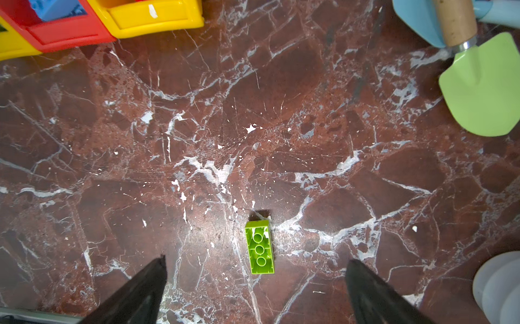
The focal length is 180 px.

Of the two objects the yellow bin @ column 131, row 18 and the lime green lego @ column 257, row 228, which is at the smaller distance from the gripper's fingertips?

lime green lego

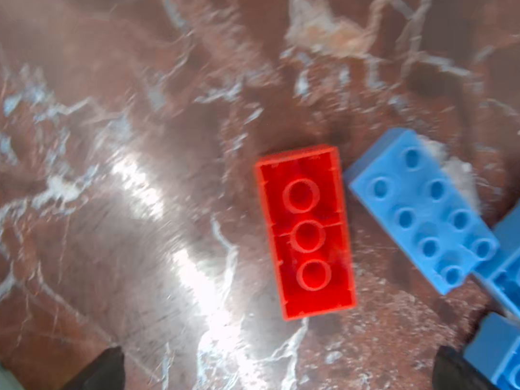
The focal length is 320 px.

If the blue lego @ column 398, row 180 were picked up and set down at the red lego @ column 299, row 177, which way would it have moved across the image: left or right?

left

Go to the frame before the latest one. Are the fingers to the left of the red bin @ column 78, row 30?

no

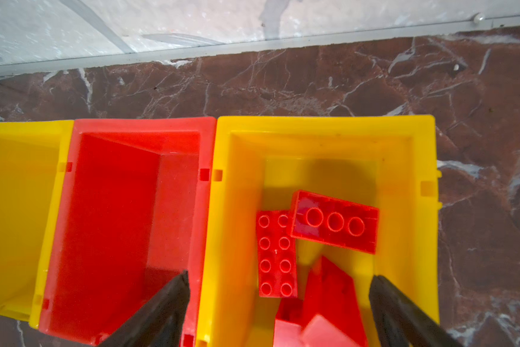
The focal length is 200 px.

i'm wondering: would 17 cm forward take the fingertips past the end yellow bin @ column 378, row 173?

yes

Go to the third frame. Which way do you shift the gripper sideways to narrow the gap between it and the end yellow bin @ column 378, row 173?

right

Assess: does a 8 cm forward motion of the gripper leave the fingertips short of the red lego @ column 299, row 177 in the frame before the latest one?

no

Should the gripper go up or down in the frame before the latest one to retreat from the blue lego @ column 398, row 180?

down

